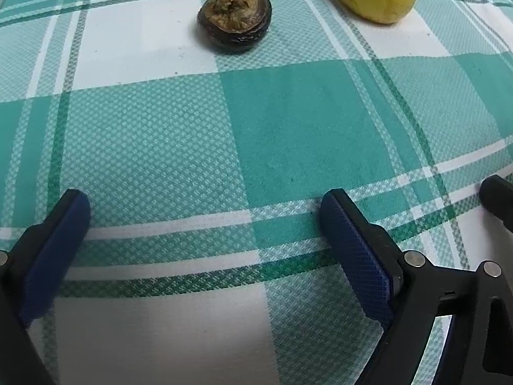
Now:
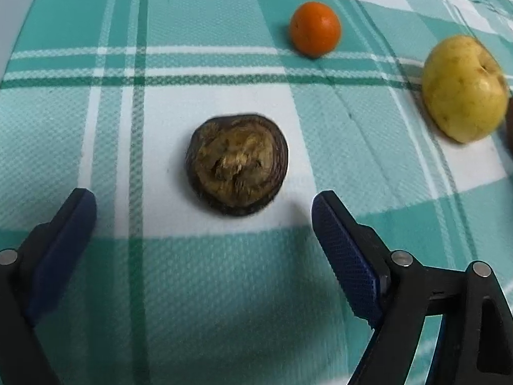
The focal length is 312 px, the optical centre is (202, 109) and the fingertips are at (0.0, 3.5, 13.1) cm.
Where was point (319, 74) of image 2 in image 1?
out of view
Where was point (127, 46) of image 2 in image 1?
out of view
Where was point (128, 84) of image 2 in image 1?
[77, 9]
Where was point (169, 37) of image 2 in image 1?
out of view
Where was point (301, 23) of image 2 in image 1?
out of view
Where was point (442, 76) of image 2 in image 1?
out of view
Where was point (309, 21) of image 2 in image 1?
out of view
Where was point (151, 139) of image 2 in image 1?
[87, 37]
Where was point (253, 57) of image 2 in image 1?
out of view
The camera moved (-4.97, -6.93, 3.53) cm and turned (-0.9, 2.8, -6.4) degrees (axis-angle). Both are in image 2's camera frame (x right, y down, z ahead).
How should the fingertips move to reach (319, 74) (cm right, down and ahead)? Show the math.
Match in image 1: out of view, so can't triangulate
Depth by eye ≈ 17.1 cm
Right of the camera ≈ 6.8 cm
Down from the camera ≈ -2.0 cm
From the fingertips = (right, down, depth) - fingertips = (6.8, -2.0, 17.1) - (0.0, 3.5, 13.1) = (6.8, -5.5, 4.0) cm
Would closing now pinch that exact spot? no
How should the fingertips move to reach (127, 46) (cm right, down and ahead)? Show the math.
Match in image 1: out of view, so can't triangulate
Depth by eye ≈ 17.2 cm
Right of the camera ≈ -4.3 cm
Down from the camera ≈ -3.6 cm
From the fingertips = (right, down, depth) - fingertips = (-4.3, -3.6, 17.2) - (0.0, 3.5, 13.1) = (-4.3, -7.1, 4.1) cm
Would closing now pinch that exact spot? no
